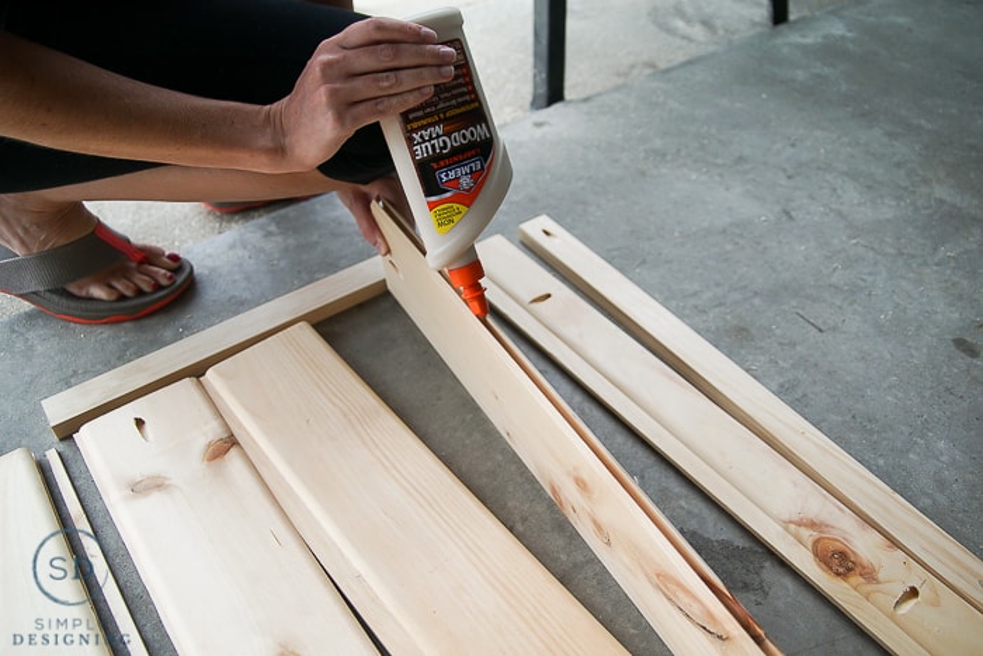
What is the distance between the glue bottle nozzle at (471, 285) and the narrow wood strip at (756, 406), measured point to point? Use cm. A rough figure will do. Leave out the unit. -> 25
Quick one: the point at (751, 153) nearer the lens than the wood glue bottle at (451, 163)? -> No
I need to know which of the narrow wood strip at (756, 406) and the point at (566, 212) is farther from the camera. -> point at (566, 212)
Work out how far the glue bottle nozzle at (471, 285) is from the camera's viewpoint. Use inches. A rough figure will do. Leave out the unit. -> 34
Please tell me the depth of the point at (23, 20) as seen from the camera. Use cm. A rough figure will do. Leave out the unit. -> 83
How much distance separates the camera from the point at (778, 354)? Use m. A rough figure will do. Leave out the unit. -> 0.95
